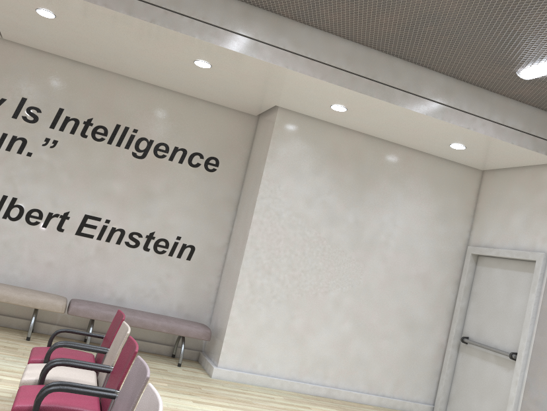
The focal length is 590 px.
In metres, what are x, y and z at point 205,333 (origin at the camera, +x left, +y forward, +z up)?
(0.88, 7.49, -1.65)

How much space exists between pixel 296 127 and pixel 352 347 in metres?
3.01

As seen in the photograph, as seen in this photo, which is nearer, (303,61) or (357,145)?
(303,61)

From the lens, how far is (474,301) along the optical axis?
26.6 feet

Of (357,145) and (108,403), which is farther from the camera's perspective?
(357,145)

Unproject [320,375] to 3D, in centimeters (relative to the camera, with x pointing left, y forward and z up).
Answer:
(-61, 770, -223)

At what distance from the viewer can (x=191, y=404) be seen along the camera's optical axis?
5.84 m

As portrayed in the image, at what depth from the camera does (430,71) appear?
649 centimetres

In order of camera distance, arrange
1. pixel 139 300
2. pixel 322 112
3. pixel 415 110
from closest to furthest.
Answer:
pixel 415 110 < pixel 322 112 < pixel 139 300

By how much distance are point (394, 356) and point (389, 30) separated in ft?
14.5

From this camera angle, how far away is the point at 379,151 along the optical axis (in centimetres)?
801

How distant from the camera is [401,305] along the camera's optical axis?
8097mm

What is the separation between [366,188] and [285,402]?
297 centimetres

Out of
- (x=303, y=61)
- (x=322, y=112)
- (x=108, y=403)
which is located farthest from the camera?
(x=322, y=112)

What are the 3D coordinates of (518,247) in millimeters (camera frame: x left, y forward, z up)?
(-3086, 7507, -525)

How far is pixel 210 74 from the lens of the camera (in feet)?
22.2

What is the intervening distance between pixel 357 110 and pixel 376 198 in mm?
1570

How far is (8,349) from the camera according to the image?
6203 mm

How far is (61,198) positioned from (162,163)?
1399mm

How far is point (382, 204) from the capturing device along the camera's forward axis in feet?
26.3

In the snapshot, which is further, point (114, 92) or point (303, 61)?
point (114, 92)

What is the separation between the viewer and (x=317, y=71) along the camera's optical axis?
239 inches

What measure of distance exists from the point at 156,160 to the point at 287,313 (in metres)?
2.69
